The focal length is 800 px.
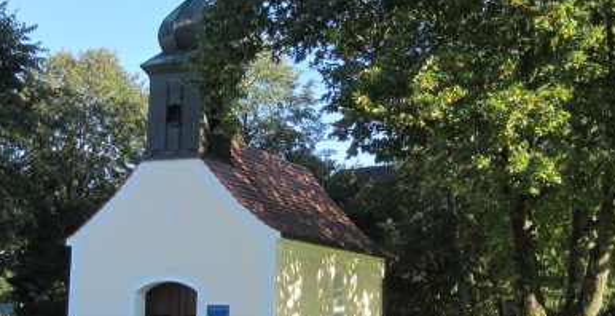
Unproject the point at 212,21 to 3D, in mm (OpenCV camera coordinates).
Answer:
(-1804, -2593, 15439)

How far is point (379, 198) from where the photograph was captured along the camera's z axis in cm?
3632

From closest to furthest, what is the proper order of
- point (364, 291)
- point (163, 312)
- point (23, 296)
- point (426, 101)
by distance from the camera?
point (426, 101) → point (163, 312) → point (364, 291) → point (23, 296)

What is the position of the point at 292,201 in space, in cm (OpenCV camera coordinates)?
(-37, 107, 1952)

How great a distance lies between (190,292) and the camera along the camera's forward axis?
17.0 metres

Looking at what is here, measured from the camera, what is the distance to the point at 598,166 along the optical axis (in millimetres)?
12937

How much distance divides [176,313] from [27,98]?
988cm

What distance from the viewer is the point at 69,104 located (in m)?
44.8

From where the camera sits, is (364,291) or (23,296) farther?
(23,296)

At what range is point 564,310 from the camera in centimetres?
1644

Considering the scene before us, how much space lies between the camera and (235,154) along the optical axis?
18840 mm

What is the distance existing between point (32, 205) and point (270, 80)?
24923 mm

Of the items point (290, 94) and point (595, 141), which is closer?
point (595, 141)

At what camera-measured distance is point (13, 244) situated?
857 inches

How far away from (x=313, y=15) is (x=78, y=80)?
34.7 meters

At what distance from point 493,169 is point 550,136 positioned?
5.78 feet

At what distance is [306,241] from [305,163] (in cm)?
2518

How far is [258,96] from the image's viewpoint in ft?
151

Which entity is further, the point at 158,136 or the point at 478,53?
the point at 158,136

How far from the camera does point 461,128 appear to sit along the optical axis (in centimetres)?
1234

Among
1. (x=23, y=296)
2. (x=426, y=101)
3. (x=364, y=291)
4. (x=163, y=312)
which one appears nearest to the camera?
(x=426, y=101)

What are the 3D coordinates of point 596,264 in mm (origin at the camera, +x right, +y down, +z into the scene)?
(5823, 2130, 15856)

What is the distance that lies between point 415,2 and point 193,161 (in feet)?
18.8
